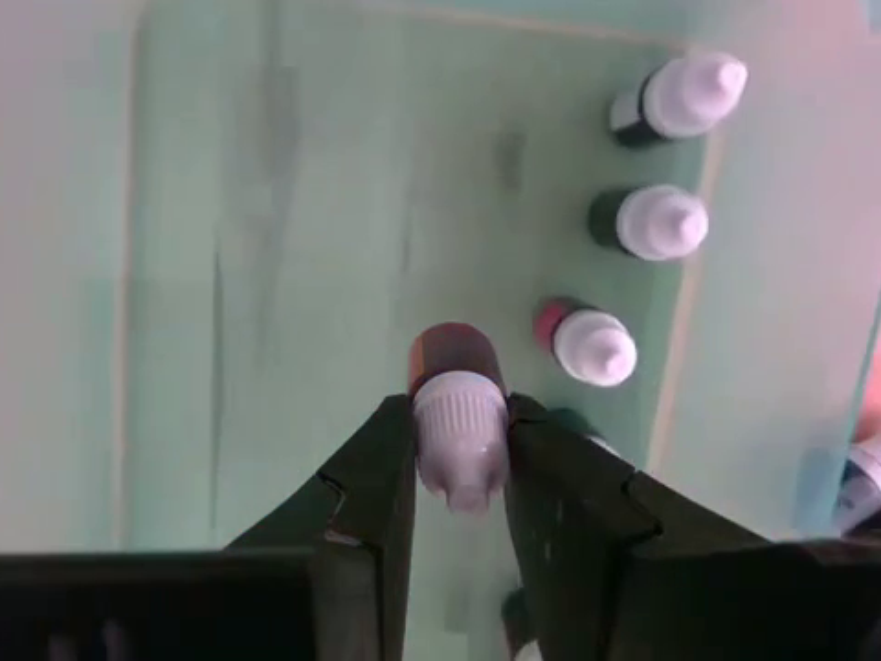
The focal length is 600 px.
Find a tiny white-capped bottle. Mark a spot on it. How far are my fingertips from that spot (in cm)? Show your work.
Where the fingertips would meet: pixel (469, 428), depth ≈ 10.9 cm
Tiny white-capped bottle: pixel (678, 103), depth ≈ 13.5 cm
Ahead = object depth − fingertip depth = 13.5 − 10.9 = 2.6 cm
Right of the fingertips ≈ 5.0 cm
Down from the fingertips ≈ -6.9 cm
Straight-line distance = √(ahead² + right² + down²) = √(2.6² + 5.0² + (-6.9)²) = 8.9 cm
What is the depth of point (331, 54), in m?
0.167
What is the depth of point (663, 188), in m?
0.141
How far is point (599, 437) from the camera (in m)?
0.186
